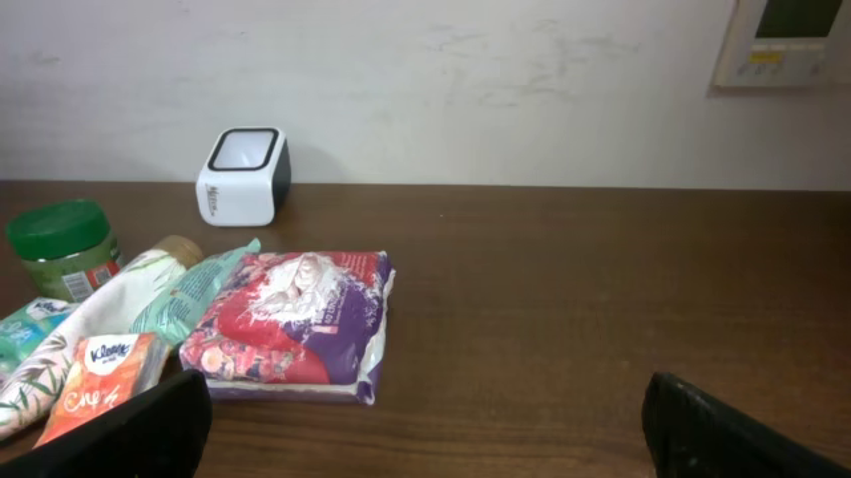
**With a reach of 130 mm from the fingertips, would the gripper be unable to touch the mint-green packet @ (169, 318) without moving the arm? Format: JSON**
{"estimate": true}

**With the orange packet @ (120, 360) held still, would the gripper need to move right to line up with it? Format: JSON**
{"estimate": false}

**Moving 57 mm along the pointing direction, do the gripper's fingertips undershoot the orange packet @ (120, 360)? Format: JSON**
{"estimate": true}

